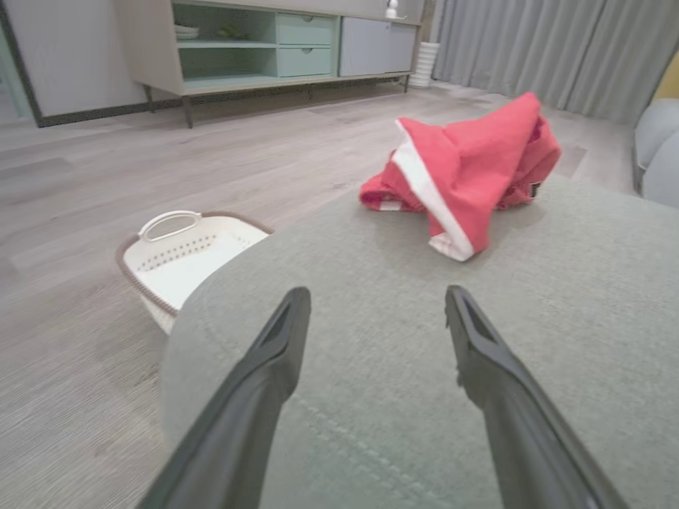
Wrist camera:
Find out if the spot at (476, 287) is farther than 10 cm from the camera Yes.
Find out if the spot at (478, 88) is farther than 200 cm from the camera Yes.
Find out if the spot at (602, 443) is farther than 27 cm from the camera No.
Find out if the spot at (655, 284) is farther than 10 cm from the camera Yes.
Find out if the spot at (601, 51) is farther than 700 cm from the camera No.
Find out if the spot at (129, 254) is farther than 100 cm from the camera No.
